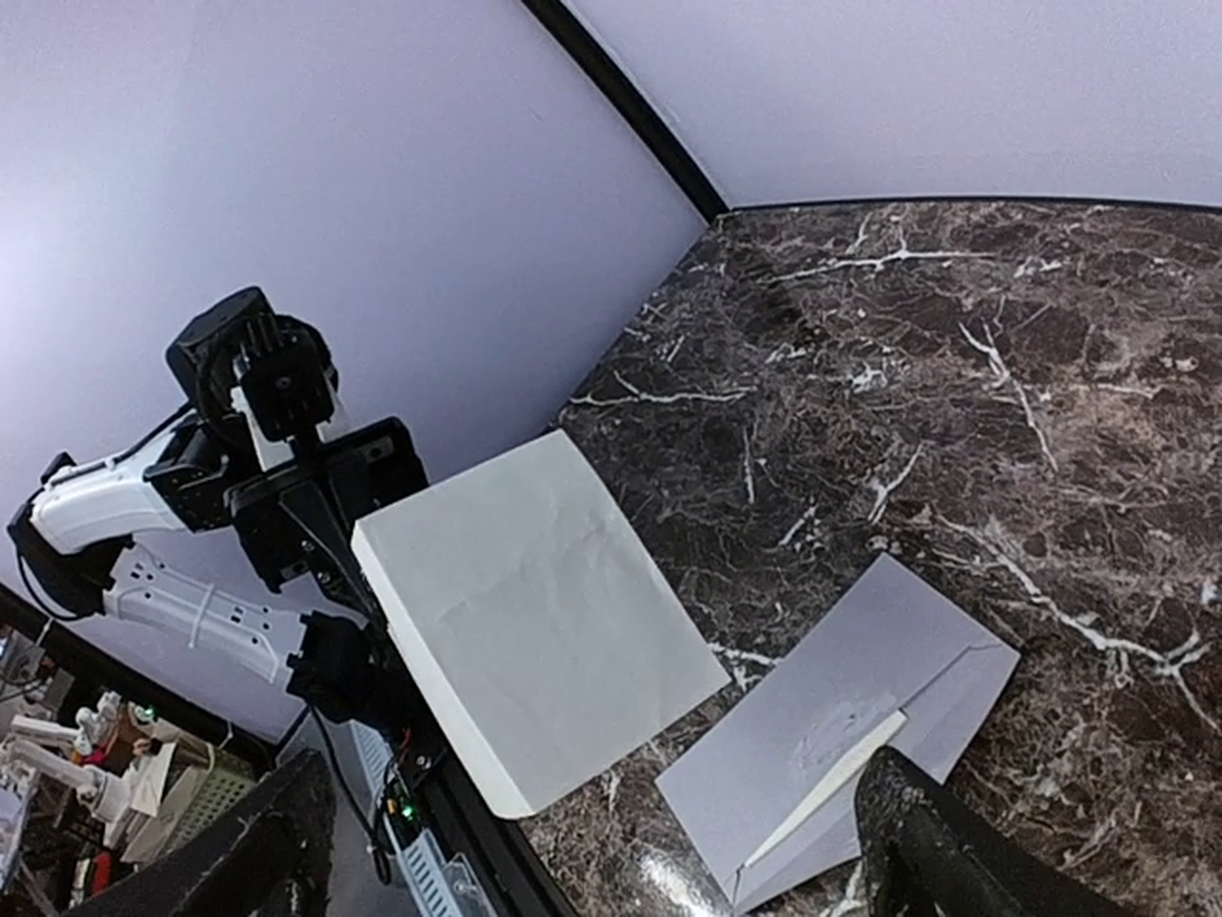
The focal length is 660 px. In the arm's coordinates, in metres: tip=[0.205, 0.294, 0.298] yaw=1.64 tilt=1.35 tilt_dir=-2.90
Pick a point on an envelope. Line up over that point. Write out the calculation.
Envelope: at (898, 669)
Going straight down, the gripper lands at: (941, 904)
Error right in the picture ≈ 0.008 m (measured parallel to the ground, though from here the point appears left of the landing spot)
Error up in the picture ≈ 0.143 m
Picture right, in the arm's axes = (cos(yaw), sin(yaw)) = (cos(1.64), sin(1.64)) = (-0.069, 0.998)
Picture up, in the arm's axes = (-sin(yaw), cos(yaw)) = (-0.998, -0.069)
Move = error right × picture right + error up × picture up = 0.008 × (-0.069, 0.998) + 0.143 × (-0.998, -0.069) = (-0.143, -0.002) m
Target = tip + move = (0.205, 0.294) + (-0.143, -0.002) = (0.062, 0.292) m
Distance to move = √((-0.143)² + (-0.002)²) = 0.143 m
Lined up before moving (within 0.02 m)? 0.143 ≥ 0.02, so no
